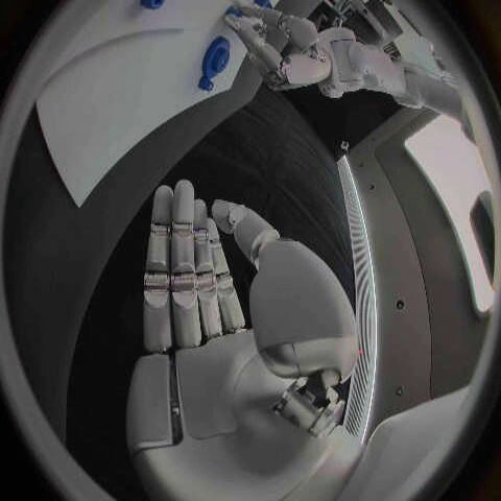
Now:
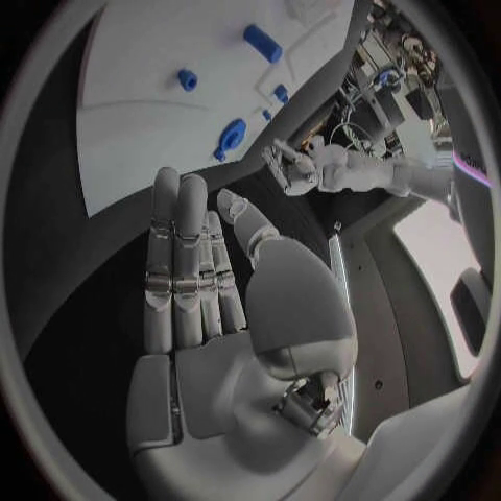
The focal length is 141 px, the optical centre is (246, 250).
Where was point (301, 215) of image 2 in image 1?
[304, 139]
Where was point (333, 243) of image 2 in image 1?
[342, 164]
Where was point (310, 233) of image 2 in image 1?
[316, 156]
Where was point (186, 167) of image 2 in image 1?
[170, 111]
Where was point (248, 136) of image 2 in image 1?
[234, 57]
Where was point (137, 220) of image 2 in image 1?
[132, 189]
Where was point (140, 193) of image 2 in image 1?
[127, 156]
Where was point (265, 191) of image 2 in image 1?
[262, 122]
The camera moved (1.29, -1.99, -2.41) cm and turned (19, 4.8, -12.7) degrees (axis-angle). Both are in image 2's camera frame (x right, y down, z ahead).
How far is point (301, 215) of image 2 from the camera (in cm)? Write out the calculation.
Match in image 1: (304, 139)
Lens distortion: too large to triangulate
Depth ≈ 211.9 cm
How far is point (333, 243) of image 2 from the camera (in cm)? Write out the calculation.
Match in image 1: (342, 164)
Lens distortion: too large to triangulate
Depth ≈ 281.2 cm
